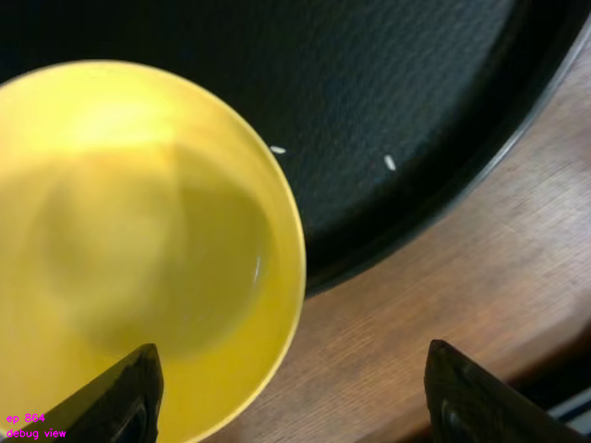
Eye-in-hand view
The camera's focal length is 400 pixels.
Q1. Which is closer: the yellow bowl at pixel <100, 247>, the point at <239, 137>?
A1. The point at <239, 137>.

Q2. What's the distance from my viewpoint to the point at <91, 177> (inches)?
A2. 6.2 inches.

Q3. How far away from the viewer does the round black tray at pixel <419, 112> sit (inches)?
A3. 6.6 inches.

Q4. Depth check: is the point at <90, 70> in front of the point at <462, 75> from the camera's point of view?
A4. Yes.

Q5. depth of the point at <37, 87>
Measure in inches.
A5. 4.6 inches.

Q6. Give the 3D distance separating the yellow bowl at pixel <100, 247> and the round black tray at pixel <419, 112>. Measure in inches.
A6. 5.7 inches.

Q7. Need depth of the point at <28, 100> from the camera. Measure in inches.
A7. 4.7 inches.

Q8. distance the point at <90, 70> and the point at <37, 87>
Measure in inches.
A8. 0.7 inches.

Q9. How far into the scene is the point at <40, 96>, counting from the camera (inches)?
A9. 4.7 inches.

